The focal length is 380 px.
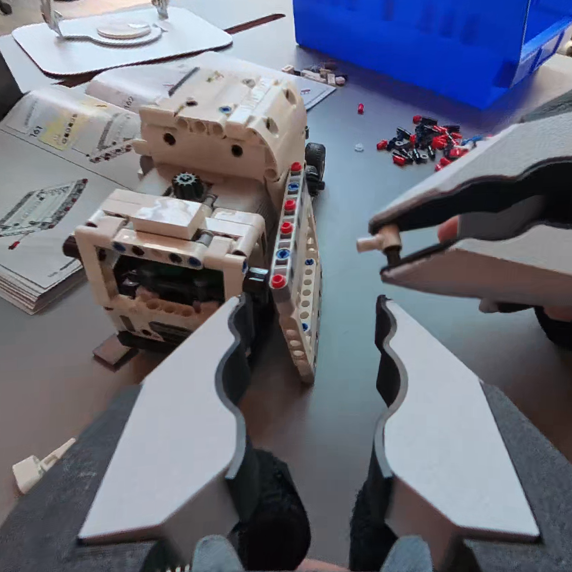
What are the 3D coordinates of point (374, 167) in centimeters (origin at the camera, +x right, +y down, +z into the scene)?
(7.9, -10.0, 34.4)

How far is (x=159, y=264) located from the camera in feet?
0.591

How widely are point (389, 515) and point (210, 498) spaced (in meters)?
0.034

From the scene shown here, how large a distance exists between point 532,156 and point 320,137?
0.886 ft

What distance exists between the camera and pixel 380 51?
0.470 metres

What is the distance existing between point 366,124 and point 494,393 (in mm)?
365

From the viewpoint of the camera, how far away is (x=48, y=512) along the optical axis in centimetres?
6.3

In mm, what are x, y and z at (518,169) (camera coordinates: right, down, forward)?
(80, -39, 129)

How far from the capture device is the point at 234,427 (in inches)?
3.09

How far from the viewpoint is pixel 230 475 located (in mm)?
67

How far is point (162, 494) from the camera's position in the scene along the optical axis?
6.5 cm

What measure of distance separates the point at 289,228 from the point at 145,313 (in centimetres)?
7.7

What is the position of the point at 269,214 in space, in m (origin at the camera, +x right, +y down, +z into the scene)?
(-0.007, -0.033, 0.195)

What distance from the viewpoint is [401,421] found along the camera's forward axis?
0.254 feet

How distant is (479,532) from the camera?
0.178ft

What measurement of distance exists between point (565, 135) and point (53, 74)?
1.638ft

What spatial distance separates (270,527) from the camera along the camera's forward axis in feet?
0.481

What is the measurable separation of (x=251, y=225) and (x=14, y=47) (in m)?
0.511
